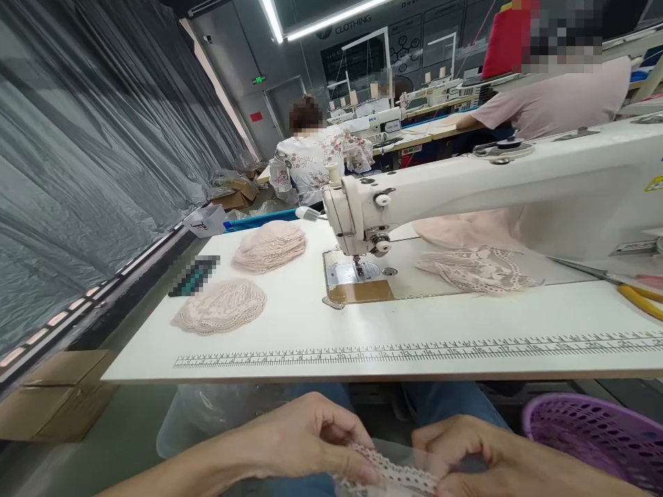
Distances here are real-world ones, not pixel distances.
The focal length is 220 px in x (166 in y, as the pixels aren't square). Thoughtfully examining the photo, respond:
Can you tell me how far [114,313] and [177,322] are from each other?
70.91 inches

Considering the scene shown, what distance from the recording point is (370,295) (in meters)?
0.376

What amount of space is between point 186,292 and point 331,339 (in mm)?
370

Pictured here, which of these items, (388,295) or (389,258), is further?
(389,258)

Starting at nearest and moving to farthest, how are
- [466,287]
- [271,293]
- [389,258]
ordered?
[466,287] → [271,293] → [389,258]

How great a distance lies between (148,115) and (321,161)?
2647mm

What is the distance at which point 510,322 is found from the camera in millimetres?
309

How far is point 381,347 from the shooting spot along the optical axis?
294mm

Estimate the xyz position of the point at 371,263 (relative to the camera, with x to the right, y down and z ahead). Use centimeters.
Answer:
(7.4, 3.8, 44.2)

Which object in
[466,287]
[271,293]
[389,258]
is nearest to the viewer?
[466,287]

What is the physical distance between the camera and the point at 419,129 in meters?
1.443

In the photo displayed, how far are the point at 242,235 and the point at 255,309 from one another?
29.3 centimetres

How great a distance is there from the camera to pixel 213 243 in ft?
2.057

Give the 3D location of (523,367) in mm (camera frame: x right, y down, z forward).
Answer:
(197, 167, 272)

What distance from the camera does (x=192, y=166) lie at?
8.705 ft

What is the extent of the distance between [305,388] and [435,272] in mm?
384

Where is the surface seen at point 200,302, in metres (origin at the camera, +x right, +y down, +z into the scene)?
(-0.258, 0.145, 0.390)

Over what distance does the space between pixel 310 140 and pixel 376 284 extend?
101.8cm

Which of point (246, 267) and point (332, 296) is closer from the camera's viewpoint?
point (332, 296)

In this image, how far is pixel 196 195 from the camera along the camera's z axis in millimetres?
2773

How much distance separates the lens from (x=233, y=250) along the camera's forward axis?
54.3cm

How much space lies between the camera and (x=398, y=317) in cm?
32.9

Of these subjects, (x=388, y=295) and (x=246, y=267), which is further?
(x=246, y=267)
